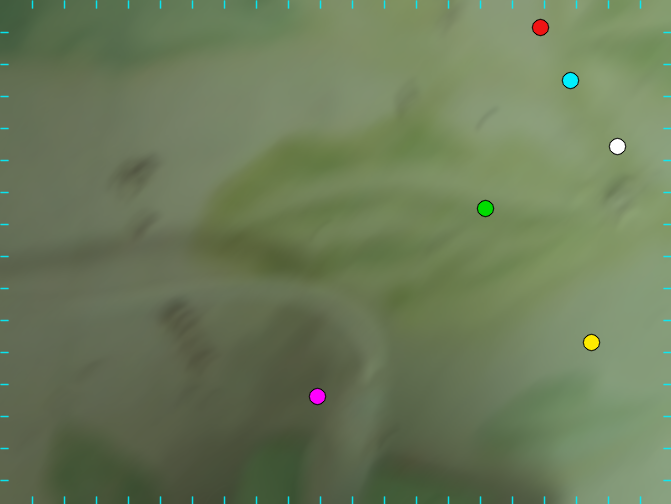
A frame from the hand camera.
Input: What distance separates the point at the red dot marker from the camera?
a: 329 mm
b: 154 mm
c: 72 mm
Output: c: 72 mm
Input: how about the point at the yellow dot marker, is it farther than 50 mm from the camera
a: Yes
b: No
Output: a: Yes
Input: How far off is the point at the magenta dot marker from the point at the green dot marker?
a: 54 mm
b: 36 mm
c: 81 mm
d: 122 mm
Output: b: 36 mm
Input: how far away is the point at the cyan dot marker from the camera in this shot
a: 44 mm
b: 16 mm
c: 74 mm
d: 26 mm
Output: c: 74 mm
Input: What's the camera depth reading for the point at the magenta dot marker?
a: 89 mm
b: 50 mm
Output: a: 89 mm
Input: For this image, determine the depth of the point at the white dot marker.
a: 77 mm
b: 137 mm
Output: a: 77 mm
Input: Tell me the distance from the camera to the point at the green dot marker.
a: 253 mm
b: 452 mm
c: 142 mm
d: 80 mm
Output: d: 80 mm
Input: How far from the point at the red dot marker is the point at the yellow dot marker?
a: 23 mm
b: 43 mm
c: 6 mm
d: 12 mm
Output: b: 43 mm
